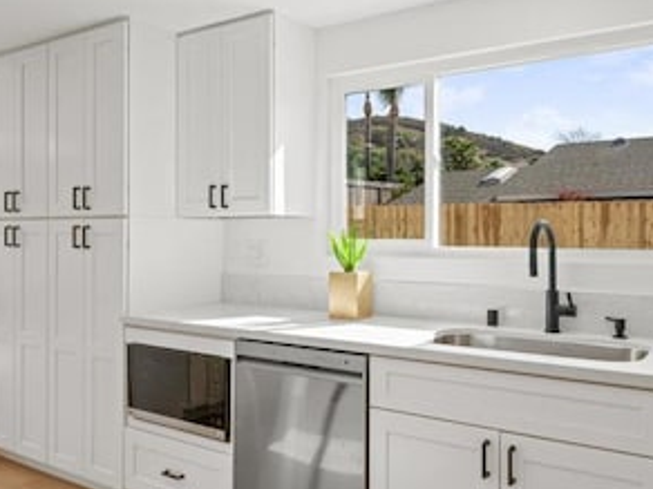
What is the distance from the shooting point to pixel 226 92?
3.27 meters

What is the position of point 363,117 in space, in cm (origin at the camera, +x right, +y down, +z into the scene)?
(18, -62, 330)

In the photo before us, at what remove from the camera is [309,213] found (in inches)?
132

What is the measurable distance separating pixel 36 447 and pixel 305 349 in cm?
191

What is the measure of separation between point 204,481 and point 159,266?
1.06 meters

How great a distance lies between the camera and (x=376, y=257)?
3180 millimetres

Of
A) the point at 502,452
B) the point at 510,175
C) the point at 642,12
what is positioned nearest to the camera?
the point at 502,452

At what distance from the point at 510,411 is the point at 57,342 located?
2.43 m

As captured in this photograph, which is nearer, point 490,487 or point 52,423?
point 490,487

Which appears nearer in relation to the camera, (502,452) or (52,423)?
(502,452)

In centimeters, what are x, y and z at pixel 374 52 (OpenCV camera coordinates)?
(23, -90, 317)

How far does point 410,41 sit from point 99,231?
5.66ft

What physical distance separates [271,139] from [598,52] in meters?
1.43

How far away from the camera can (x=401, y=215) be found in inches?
125

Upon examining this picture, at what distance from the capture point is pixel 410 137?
317 centimetres

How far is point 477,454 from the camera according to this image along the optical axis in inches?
83.7

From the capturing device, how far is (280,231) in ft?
11.5

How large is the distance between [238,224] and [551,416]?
7.00 ft

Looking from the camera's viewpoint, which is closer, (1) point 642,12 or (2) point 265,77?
(1) point 642,12

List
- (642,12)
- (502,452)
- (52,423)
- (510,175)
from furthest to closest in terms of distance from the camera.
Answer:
(52,423) → (510,175) → (642,12) → (502,452)

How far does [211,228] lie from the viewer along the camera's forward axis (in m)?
3.67

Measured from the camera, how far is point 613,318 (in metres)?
2.48

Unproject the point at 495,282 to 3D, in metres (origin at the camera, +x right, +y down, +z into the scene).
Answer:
(0.71, 0.16, 2.81)
